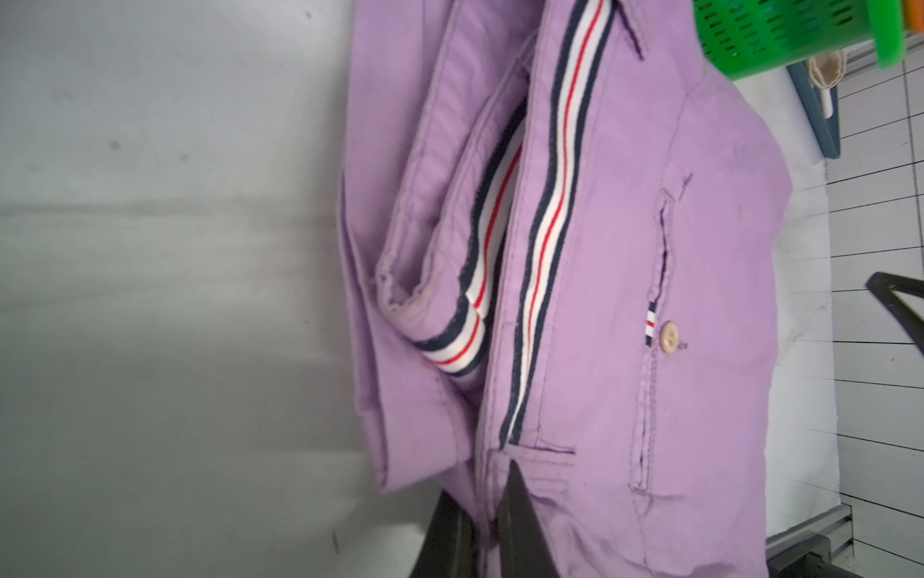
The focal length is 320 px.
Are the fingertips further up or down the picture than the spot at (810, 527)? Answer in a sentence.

In the picture, the fingertips appear further up.

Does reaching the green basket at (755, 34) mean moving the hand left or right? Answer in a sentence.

With the gripper as reference, the green basket sits to the right.

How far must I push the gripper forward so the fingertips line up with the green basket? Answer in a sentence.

The approach-axis offset between the TCP and the green basket is 15.6 centimetres.

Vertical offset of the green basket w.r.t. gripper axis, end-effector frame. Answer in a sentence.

From the hand camera's perspective, the green basket is offset from the gripper centerline by 12.5 centimetres up.

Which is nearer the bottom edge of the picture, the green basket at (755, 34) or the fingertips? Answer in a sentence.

The fingertips are closer to the bottom edge than the green basket at (755, 34).

